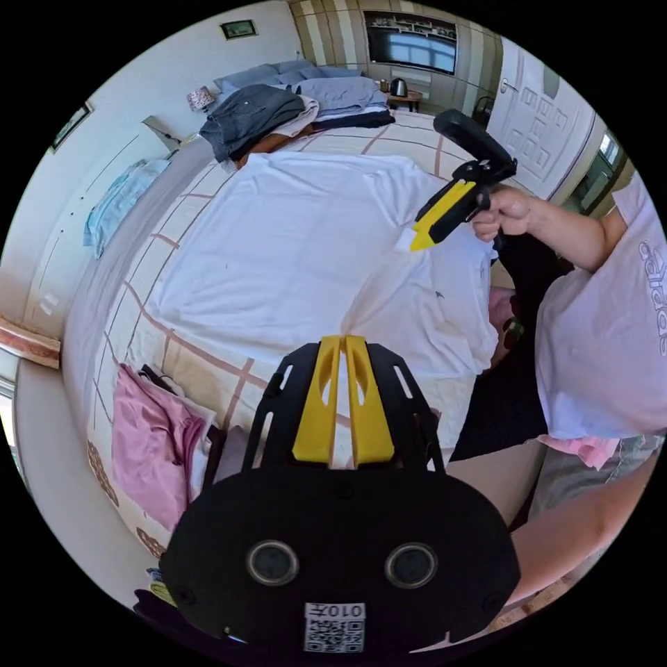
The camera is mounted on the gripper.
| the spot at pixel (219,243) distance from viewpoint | 389 millimetres |
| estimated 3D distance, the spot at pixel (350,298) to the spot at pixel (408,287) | 98 millimetres |
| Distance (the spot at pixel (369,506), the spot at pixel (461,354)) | 319 millimetres |
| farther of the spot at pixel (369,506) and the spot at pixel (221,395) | The spot at pixel (221,395) |
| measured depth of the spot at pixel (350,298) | 311 millimetres |
